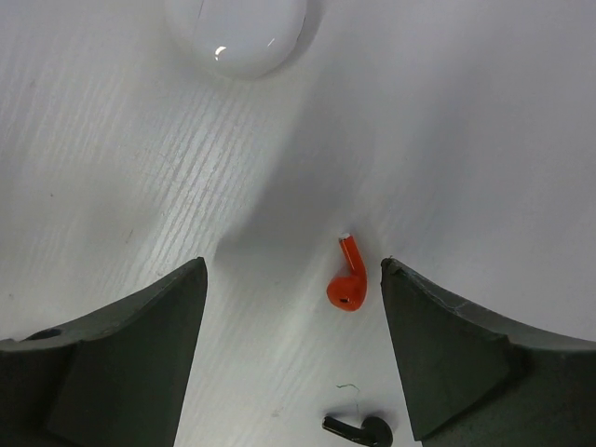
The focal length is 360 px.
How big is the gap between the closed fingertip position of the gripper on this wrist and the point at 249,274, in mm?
24

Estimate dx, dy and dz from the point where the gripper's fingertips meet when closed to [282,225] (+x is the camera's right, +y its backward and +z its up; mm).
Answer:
(-5, -6, 16)

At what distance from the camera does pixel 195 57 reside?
14.0 centimetres

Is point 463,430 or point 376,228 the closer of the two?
point 463,430

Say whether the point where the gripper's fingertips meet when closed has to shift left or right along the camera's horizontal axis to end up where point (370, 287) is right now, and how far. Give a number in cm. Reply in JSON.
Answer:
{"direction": "right", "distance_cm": 3.4}

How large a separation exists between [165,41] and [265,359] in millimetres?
144

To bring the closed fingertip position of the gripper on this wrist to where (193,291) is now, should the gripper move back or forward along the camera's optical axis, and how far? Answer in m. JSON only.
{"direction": "back", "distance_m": 0.020}

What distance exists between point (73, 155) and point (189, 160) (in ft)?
0.168

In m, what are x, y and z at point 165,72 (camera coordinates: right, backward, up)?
(-0.053, -0.144, 0.061)

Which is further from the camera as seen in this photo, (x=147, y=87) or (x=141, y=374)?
(x=147, y=87)

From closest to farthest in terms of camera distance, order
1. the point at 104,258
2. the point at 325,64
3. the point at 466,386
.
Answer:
the point at 466,386
the point at 325,64
the point at 104,258

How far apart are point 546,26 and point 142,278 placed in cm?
19.2

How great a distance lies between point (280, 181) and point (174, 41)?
6.8 cm

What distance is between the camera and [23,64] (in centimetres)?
14.7

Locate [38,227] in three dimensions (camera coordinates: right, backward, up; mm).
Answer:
(-118, -164, -1)

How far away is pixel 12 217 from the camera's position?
0.536ft

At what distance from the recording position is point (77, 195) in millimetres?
159

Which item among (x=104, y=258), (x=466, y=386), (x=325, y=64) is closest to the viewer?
(x=466, y=386)

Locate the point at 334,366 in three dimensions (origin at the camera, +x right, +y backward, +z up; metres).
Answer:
(0.017, -0.171, -0.067)

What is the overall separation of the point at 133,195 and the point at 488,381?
146 mm

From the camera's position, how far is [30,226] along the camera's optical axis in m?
0.164

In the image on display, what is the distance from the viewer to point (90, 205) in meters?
0.159

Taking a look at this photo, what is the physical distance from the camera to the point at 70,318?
17.4cm

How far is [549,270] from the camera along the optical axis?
153 mm

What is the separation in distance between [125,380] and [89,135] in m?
0.114

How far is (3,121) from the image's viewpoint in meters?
0.153
